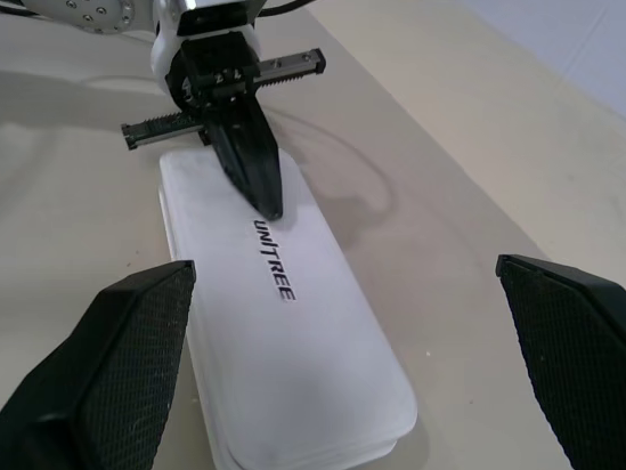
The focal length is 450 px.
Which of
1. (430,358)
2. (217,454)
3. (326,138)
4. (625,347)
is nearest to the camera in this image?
(625,347)

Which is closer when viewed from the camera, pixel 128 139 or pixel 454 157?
pixel 128 139

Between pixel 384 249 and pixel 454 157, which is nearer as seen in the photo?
pixel 384 249

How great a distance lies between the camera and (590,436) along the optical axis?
0.07 m

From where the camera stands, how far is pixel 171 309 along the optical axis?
0.09 meters

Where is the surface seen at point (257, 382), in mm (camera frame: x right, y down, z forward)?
(-23, 62, 188)

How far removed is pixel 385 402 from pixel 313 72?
20.4cm

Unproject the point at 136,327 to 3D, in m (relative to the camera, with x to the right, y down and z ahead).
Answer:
(-0.028, 0.015, 0.071)

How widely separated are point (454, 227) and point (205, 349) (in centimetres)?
21.0

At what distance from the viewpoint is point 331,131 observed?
14.96 inches

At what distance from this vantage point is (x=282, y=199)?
269 millimetres

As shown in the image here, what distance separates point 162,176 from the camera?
0.873ft

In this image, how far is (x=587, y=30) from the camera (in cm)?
61.3

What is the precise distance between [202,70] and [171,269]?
0.586ft

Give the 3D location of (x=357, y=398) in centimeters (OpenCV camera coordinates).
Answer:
(2.0, 7.2, 19.7)

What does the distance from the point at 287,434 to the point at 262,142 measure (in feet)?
0.51

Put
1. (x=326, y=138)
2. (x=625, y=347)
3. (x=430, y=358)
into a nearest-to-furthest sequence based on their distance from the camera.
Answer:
(x=625, y=347) < (x=430, y=358) < (x=326, y=138)

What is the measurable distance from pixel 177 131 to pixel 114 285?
211 millimetres

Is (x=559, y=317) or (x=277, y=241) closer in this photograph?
(x=559, y=317)

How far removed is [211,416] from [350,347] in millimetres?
70

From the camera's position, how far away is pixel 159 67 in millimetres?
260

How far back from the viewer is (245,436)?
0.17 metres

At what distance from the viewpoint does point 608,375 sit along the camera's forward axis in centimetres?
6.5
